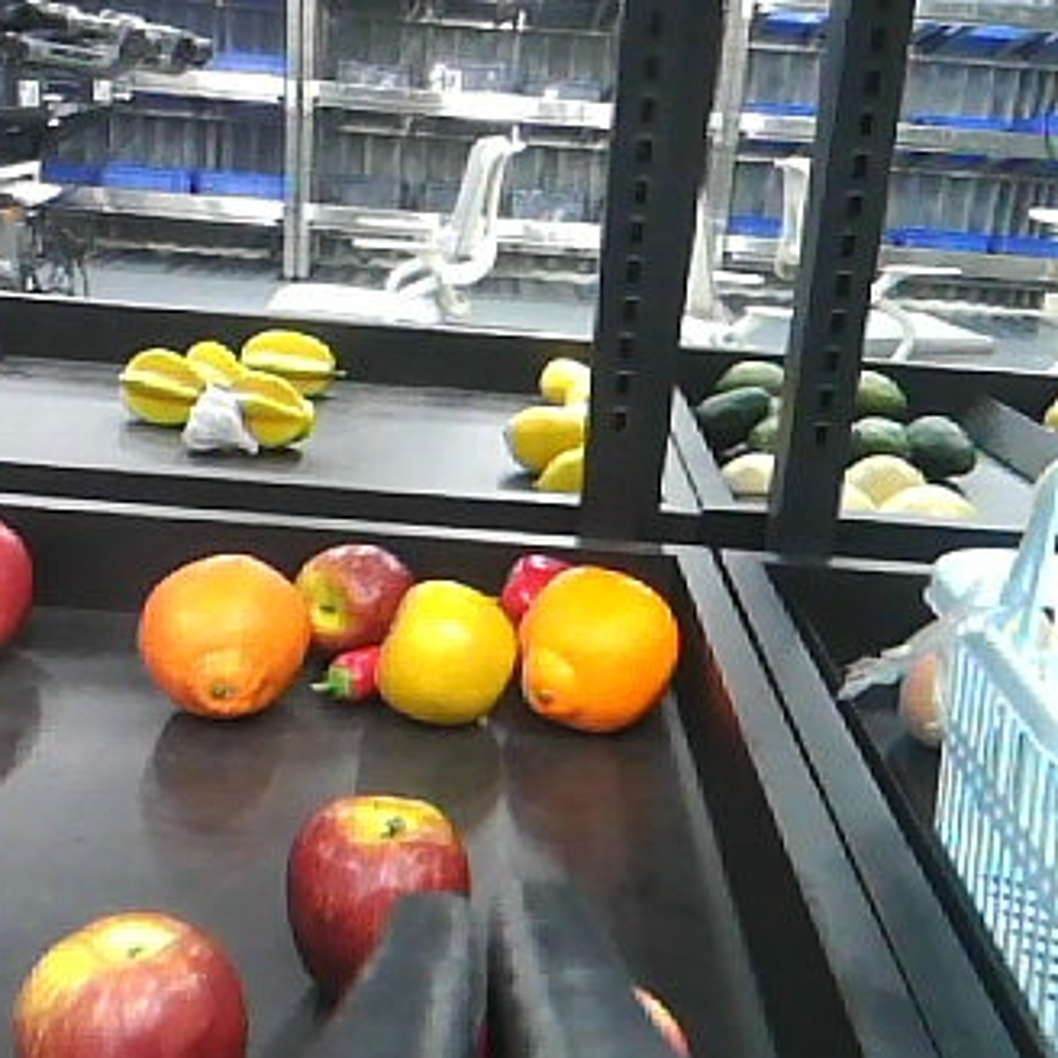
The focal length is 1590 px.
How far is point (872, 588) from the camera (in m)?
1.05
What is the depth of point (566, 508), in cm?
114.4
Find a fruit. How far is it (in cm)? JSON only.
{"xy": [130, 1020], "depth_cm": 49.2}
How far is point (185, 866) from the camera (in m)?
0.73
